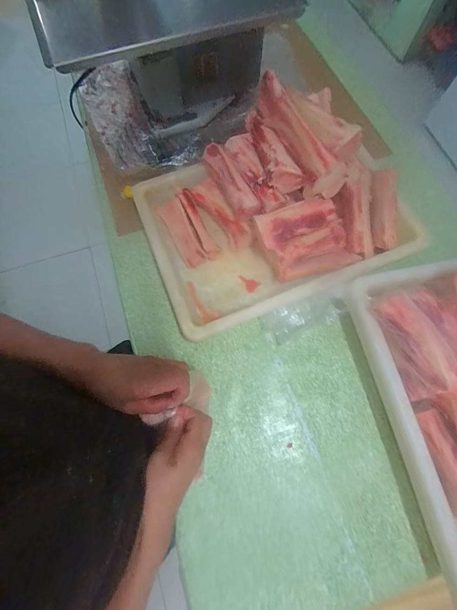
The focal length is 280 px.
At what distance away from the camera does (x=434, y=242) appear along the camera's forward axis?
2.344ft

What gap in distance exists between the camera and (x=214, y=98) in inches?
32.42

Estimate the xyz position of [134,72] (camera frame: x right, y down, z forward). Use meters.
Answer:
(-0.293, -0.722, 0.864)

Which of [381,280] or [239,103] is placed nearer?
[381,280]

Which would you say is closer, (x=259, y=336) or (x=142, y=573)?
(x=142, y=573)

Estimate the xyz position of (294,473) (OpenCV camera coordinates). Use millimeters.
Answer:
(131, 336, 553)

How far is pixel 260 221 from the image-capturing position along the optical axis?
61.5 cm

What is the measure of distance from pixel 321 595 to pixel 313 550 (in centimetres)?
6.4

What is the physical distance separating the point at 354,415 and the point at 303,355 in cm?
15.9

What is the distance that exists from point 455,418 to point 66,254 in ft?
6.169

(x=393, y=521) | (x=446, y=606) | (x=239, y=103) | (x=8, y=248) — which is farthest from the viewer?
(x=8, y=248)

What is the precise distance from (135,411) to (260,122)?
2.095 ft

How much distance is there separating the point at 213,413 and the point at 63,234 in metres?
1.709

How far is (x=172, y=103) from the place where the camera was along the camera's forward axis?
0.966 metres

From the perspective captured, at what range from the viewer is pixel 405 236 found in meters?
0.641

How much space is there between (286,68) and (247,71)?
475 millimetres

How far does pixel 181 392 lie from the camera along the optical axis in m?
0.345

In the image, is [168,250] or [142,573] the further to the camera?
[168,250]

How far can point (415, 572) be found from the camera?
51.3 centimetres

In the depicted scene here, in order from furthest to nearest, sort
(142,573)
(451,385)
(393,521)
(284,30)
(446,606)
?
(284,30)
(446,606)
(393,521)
(451,385)
(142,573)

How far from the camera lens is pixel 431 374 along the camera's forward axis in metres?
0.486

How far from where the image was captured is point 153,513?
1.003 ft

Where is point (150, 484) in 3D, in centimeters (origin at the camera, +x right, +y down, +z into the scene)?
(-8.9, 20.4, 31.6)
